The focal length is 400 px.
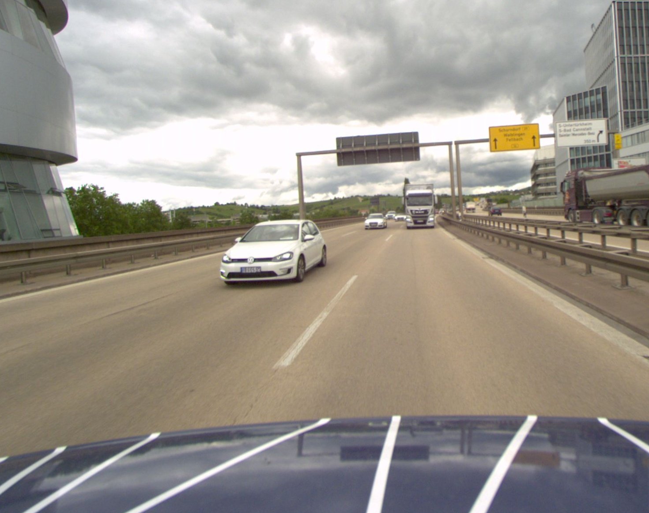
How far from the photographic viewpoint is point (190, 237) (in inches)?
833

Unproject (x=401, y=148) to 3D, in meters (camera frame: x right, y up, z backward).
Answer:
(7.65, 10.33, -36.88)

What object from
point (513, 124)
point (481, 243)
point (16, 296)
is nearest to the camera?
point (16, 296)

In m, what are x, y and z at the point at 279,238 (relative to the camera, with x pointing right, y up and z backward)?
(-1.10, 0.55, -11.98)

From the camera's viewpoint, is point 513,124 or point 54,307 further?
point 513,124

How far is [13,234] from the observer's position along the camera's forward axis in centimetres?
3357

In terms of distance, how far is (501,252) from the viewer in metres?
13.0

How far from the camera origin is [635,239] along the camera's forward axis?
283 inches

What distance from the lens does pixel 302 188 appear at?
39059mm

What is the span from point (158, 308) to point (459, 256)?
9065 mm

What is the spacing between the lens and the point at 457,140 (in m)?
34.8

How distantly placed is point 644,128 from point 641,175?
61.8 m

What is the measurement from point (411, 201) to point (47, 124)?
98.7ft

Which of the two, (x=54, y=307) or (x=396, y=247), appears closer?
(x=54, y=307)

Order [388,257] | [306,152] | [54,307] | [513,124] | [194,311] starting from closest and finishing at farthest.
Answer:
[194,311], [54,307], [388,257], [513,124], [306,152]

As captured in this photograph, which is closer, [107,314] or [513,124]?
[107,314]

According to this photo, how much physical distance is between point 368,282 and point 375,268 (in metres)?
2.28

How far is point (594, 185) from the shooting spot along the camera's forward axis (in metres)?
20.2

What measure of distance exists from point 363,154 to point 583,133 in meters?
20.4

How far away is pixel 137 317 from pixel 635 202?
1993 cm

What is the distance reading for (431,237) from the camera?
889 inches

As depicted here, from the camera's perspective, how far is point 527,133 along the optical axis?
108 ft

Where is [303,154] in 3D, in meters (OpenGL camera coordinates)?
(-1.52, 9.79, -38.71)
